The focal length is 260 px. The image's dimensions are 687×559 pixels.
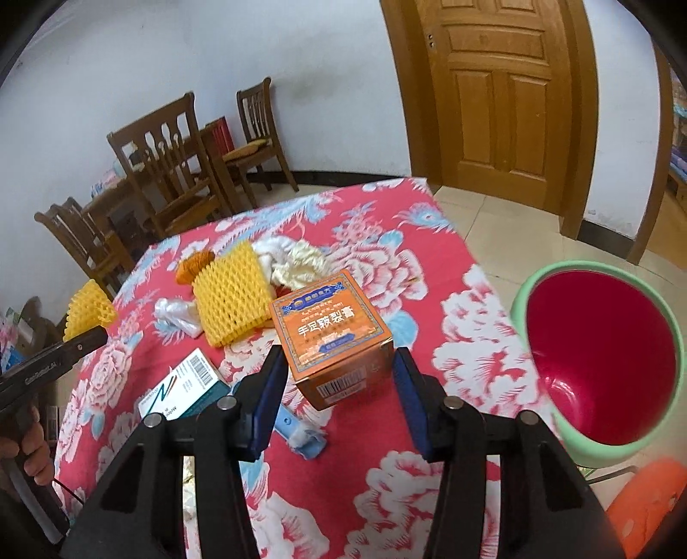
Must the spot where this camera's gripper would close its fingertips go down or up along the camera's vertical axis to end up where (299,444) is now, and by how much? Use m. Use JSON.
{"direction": "down", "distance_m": 0.063}

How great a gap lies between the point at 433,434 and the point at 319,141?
187.1cm

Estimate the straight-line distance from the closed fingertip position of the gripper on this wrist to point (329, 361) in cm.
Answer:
2.8

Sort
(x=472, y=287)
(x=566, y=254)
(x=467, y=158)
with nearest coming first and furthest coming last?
(x=472, y=287) → (x=566, y=254) → (x=467, y=158)

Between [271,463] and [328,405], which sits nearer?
[328,405]

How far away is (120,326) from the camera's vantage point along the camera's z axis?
298 millimetres

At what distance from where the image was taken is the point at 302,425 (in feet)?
0.49

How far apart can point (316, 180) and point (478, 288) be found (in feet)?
6.14

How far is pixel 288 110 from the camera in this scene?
1545mm

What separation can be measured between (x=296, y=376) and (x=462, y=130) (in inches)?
62.25

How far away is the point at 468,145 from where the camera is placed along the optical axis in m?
1.23

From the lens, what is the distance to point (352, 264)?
280mm

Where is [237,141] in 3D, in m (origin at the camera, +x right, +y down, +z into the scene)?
(-0.941, -1.291, 2.001)

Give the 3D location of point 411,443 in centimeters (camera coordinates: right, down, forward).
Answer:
(4.4, 10.0, 14.1)

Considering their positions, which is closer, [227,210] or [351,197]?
[351,197]

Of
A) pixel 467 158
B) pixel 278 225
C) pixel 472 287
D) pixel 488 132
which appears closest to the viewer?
pixel 472 287

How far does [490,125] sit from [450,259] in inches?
53.02

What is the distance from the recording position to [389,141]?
1.34 metres

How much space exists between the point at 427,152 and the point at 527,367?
1.41 metres

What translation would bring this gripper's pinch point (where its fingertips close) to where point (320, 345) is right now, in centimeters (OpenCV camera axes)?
(-1.0, -1.1, -2.1)

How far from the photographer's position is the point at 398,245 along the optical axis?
0.943 ft

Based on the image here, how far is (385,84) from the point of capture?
1.09m

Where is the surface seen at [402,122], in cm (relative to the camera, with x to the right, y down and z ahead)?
(32.9, -87.2, 120.4)

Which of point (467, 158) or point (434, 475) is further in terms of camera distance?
point (467, 158)

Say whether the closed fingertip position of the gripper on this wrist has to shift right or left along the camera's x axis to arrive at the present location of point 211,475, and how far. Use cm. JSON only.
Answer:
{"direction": "left", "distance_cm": 3.1}

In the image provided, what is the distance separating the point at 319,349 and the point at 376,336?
24 millimetres

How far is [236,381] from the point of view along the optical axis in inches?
7.93
